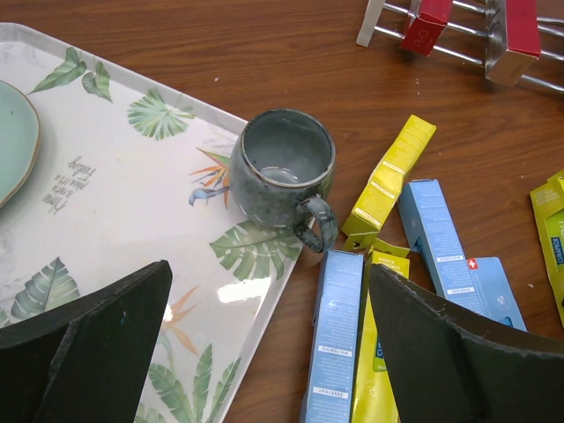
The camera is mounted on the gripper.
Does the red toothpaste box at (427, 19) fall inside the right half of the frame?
Yes
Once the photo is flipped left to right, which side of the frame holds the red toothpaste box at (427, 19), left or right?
Left
